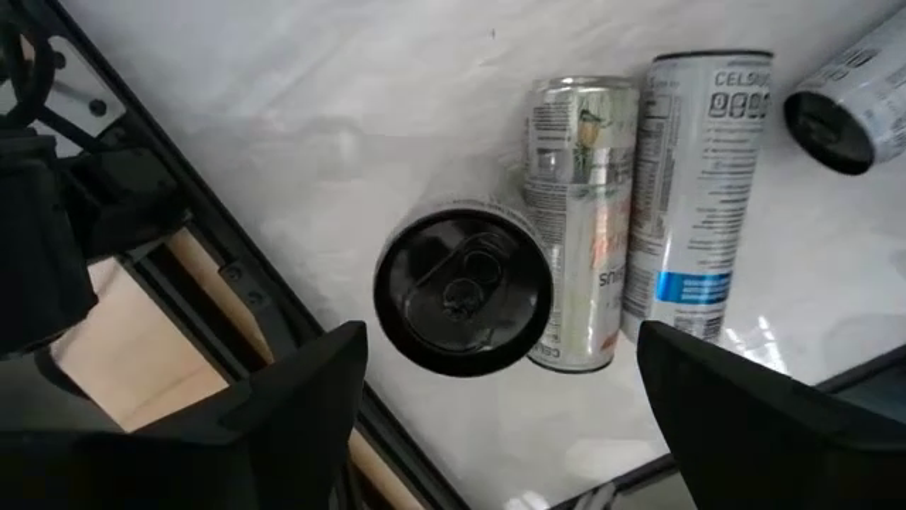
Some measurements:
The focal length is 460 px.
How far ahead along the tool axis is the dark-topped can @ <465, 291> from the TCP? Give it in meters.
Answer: Looks like 0.028 m.
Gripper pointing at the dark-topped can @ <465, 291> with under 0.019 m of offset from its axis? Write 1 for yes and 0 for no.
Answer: 1
